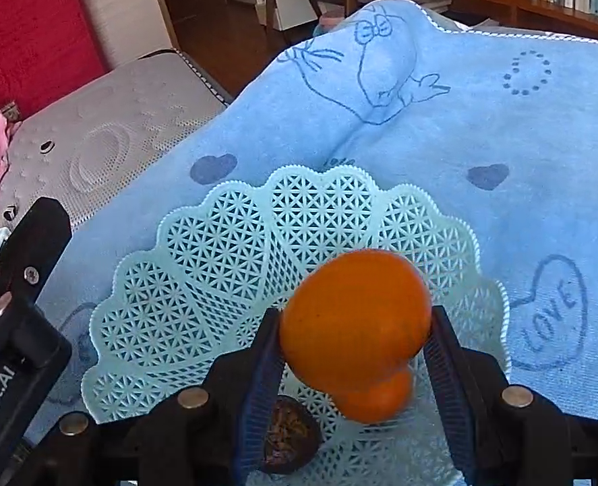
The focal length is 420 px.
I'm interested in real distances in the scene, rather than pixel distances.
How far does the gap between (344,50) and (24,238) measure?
0.318 metres

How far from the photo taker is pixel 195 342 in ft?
0.814

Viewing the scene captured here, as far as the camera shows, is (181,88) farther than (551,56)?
Yes

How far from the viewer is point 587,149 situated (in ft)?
0.896

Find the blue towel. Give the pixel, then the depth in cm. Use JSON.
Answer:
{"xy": [595, 172], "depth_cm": 25.7}

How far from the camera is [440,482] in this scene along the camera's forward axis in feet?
0.427

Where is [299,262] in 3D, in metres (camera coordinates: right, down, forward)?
(0.000, 0.013, 0.267)

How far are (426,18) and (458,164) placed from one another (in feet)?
0.803

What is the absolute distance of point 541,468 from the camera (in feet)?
0.169

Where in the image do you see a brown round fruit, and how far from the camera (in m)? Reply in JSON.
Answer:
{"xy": [288, 432], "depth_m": 0.183}

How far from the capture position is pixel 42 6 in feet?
7.431

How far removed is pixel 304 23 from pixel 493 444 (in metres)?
3.173

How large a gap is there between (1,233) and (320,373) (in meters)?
1.310

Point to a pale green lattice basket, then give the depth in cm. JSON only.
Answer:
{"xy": [238, 253], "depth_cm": 26.9}

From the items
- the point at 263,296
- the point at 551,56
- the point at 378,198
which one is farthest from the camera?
the point at 551,56

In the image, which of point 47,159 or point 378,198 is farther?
point 47,159

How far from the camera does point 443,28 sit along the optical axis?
17.02 inches

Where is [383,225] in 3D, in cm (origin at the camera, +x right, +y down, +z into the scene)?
(5.0, -1.0, 24.1)

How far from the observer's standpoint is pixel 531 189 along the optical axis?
0.265 m

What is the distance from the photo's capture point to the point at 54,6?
2316 mm
